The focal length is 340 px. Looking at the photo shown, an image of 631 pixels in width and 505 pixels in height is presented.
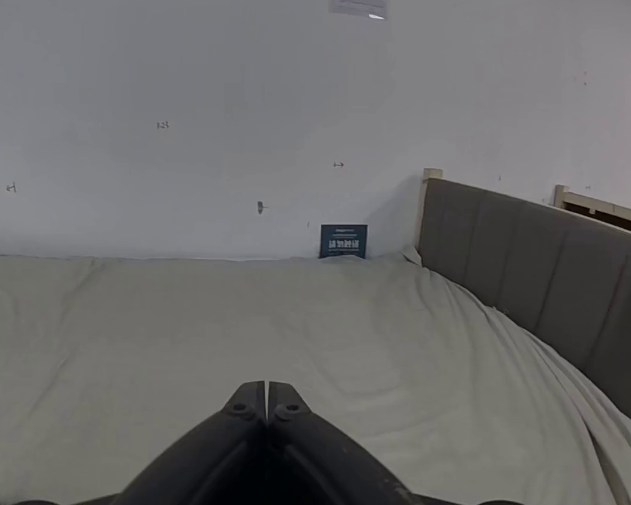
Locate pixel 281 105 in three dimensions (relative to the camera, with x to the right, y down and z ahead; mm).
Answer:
(-105, -491, 1069)

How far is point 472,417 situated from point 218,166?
100.5cm

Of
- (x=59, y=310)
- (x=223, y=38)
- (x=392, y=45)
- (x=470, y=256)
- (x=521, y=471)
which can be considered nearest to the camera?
(x=521, y=471)

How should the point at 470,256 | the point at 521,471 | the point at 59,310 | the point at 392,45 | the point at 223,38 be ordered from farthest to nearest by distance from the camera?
the point at 392,45 → the point at 223,38 → the point at 470,256 → the point at 59,310 → the point at 521,471

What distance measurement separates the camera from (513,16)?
1.124 meters

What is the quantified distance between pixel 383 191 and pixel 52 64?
1314mm

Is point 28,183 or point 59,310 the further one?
point 28,183

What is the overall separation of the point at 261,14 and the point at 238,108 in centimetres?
34.5

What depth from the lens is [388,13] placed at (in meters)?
1.037

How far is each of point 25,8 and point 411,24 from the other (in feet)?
4.856

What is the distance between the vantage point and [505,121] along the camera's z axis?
1260mm

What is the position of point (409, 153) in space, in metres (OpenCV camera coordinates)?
(0.358, -0.364, 1.214)

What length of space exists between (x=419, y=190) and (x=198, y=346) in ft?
3.160

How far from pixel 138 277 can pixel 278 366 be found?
1.850ft

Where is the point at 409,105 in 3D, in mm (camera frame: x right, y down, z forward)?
(357, -533, 1160)

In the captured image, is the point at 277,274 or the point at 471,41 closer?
the point at 277,274

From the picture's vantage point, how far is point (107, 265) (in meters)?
0.952

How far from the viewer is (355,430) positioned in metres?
0.453

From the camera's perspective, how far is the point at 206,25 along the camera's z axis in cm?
92.8

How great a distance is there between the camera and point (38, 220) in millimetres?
980

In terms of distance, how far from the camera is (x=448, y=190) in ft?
3.383

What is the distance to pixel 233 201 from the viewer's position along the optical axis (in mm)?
1131

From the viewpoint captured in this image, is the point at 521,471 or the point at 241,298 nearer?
the point at 521,471
